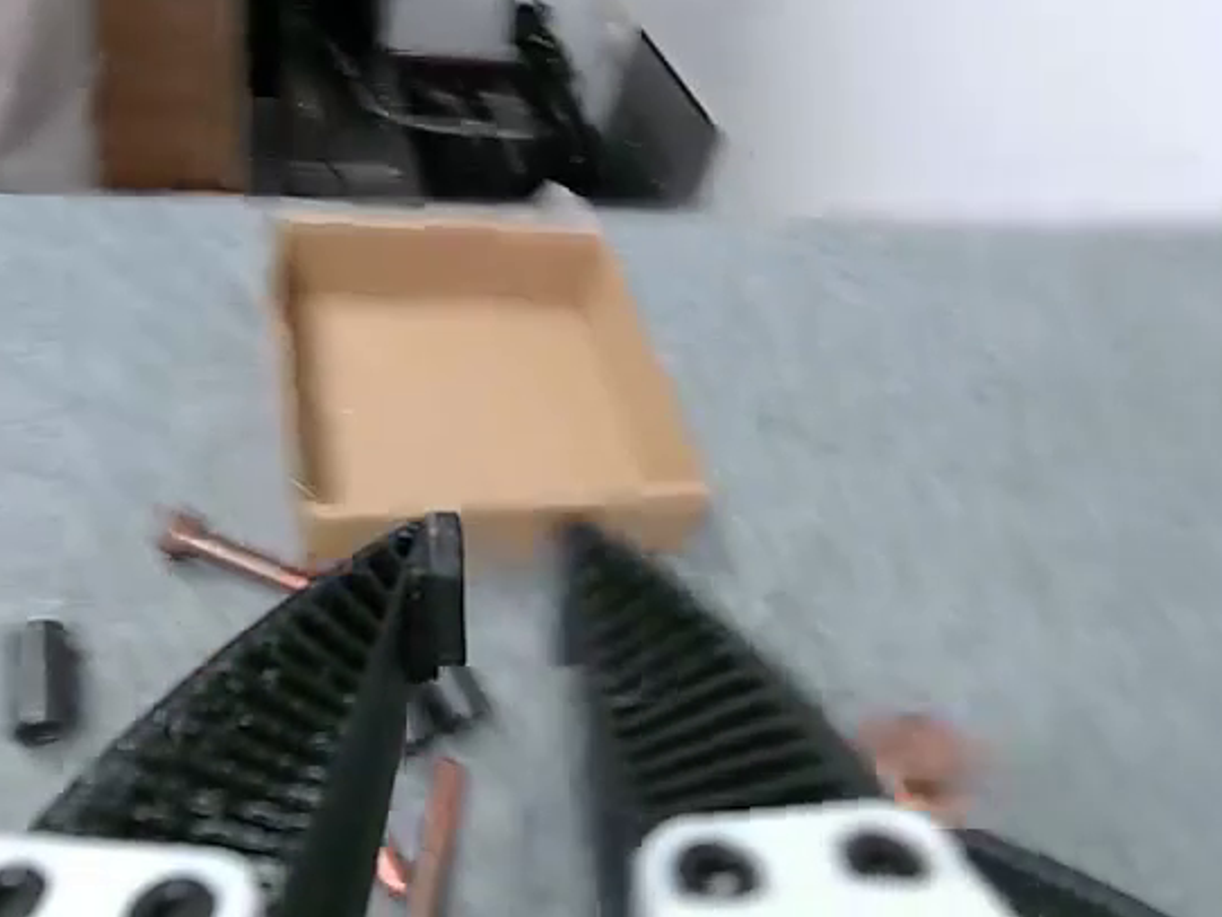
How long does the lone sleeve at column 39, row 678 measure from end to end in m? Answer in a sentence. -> Measured along its longest side, the lone sleeve at column 39, row 678 is about 0.04 metres.
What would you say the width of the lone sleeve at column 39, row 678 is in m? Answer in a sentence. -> Edge to edge, the lone sleeve at column 39, row 678 spans 0.02 metres.
